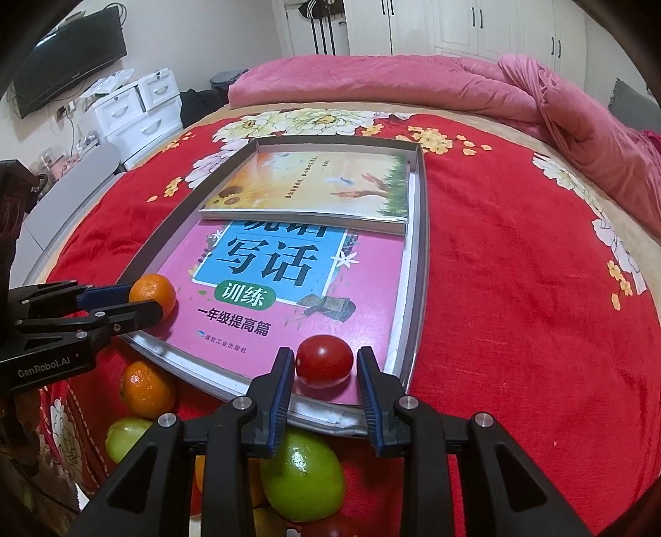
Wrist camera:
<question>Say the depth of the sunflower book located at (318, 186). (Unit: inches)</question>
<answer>~9.4 in</answer>
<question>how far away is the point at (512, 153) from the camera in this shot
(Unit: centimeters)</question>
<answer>~26.3 cm</answer>
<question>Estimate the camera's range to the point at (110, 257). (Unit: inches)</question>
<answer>~9.8 in</answer>
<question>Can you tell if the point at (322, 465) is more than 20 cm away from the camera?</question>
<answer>no</answer>
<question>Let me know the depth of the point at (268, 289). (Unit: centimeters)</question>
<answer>~17.7 cm</answer>
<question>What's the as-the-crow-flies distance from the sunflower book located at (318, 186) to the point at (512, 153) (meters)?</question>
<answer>~0.302 m</answer>
